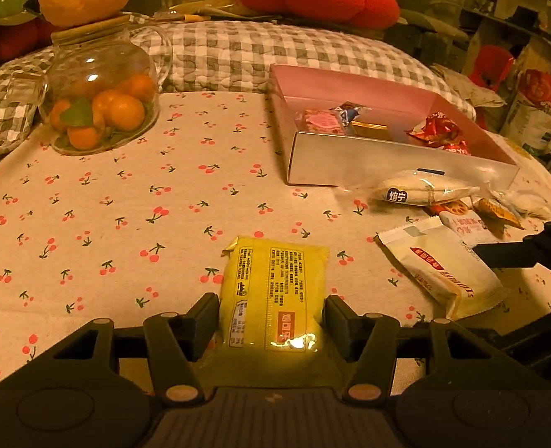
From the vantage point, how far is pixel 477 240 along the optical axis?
0.207 metres

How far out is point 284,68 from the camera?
357 millimetres

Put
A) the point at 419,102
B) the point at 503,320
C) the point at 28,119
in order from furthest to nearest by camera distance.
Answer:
the point at 419,102
the point at 28,119
the point at 503,320

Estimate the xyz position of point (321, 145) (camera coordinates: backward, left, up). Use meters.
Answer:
(-0.222, -0.034, 0.058)

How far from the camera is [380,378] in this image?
0.064 m

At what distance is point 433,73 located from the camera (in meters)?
0.445

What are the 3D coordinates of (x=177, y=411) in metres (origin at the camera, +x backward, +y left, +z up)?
(-0.051, 0.019, -0.037)

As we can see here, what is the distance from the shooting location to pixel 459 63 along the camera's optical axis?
1.788 meters

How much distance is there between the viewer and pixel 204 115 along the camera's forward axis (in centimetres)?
32.7

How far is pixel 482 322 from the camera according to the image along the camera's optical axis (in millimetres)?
164

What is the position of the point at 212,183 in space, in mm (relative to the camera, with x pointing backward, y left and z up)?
(-242, 50, 32)

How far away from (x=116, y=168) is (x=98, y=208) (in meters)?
0.052

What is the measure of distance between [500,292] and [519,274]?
0.068 meters

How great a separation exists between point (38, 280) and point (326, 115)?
0.283 metres

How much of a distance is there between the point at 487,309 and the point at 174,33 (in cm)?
46.5

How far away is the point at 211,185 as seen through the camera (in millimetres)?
241

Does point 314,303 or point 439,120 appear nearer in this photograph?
point 314,303

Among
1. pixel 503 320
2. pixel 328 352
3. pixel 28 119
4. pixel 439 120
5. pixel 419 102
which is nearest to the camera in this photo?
pixel 328 352

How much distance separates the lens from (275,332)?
0.430ft

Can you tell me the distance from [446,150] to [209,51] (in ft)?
1.012

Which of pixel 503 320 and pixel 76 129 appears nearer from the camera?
pixel 503 320

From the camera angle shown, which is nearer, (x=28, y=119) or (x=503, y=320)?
(x=503, y=320)

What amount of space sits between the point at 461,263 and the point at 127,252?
0.722ft
